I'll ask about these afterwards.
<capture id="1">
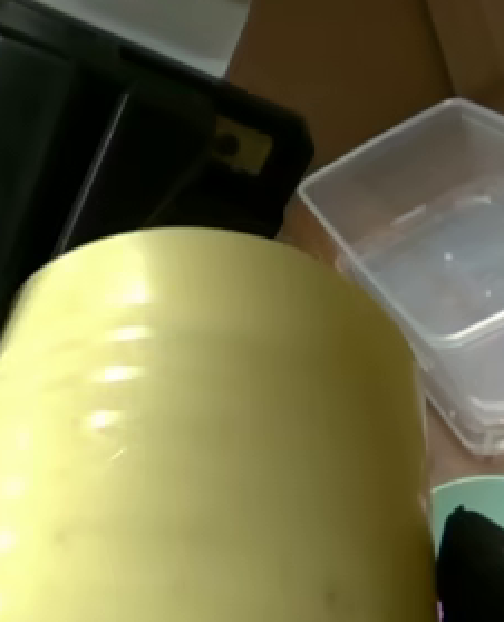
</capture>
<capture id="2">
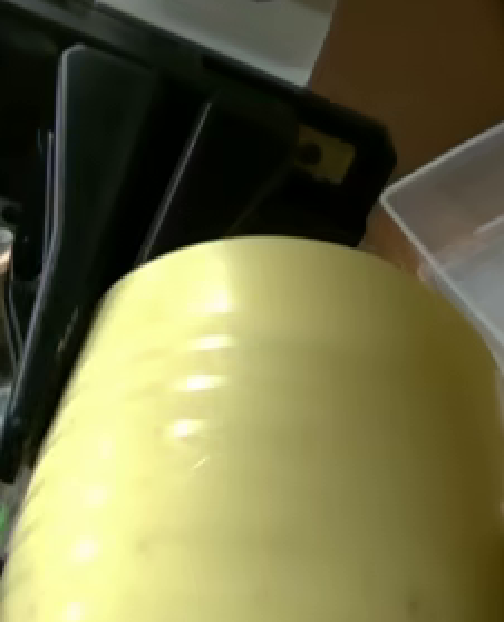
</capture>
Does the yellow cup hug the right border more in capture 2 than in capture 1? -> yes
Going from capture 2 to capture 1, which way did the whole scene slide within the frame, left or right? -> left
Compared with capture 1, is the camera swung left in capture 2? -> yes
